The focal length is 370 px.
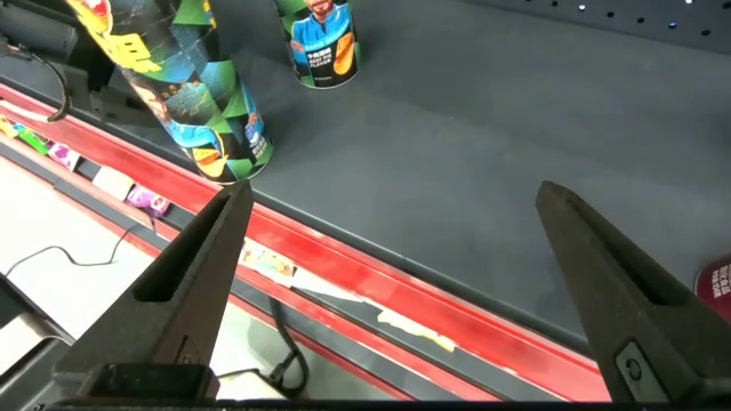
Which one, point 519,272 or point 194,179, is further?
point 194,179

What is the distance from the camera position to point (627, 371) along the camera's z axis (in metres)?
0.08

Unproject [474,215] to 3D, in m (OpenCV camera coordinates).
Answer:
(0.077, 0.005, 0.265)

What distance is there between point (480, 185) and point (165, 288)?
0.23m

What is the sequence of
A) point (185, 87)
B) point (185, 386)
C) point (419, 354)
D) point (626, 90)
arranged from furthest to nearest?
point (419, 354) → point (626, 90) → point (185, 87) → point (185, 386)

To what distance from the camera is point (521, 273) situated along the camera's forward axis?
240mm

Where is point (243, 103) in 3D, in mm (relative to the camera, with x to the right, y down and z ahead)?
(-81, -71, 258)

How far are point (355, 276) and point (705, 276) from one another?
0.21 metres

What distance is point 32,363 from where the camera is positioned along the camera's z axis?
401 millimetres

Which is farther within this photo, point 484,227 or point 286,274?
point 286,274

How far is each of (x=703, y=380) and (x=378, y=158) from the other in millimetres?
249

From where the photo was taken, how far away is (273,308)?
41.45 inches

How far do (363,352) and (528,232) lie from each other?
823 mm

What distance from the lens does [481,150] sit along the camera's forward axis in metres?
0.29

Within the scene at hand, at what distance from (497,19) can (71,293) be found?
4.943 feet

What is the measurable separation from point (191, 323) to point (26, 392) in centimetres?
46.4

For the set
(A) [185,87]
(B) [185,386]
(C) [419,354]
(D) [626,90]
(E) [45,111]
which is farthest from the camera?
(C) [419,354]

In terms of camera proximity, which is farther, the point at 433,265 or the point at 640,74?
the point at 640,74

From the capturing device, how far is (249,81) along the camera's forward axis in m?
0.36

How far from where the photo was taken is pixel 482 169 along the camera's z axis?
0.930ft

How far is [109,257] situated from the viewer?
51.33 inches

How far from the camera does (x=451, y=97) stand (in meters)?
0.33

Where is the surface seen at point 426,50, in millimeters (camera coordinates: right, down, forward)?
(60, -149, 358)
